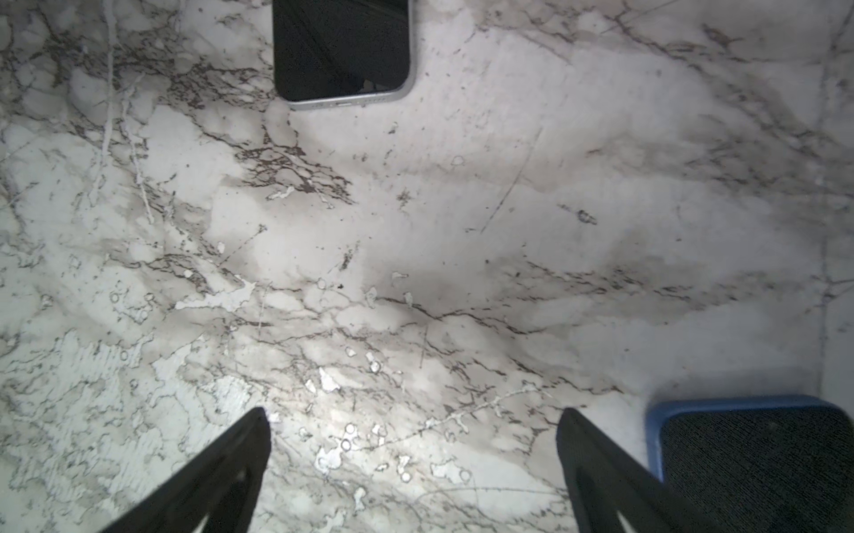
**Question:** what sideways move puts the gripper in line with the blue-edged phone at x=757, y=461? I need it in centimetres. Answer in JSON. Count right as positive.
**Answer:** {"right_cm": 14.0}

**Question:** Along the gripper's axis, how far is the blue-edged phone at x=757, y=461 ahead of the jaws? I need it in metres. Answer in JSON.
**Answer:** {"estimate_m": 0.010}

